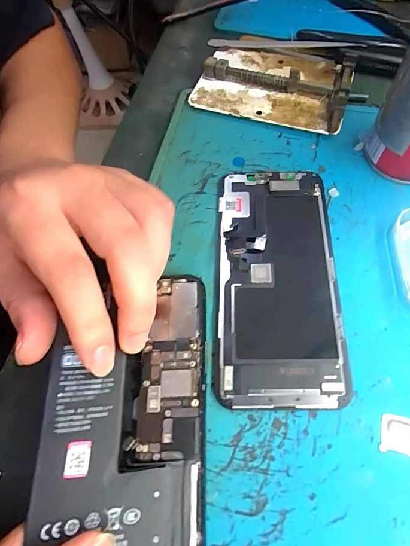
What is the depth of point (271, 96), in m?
0.25
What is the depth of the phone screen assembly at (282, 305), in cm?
19.3
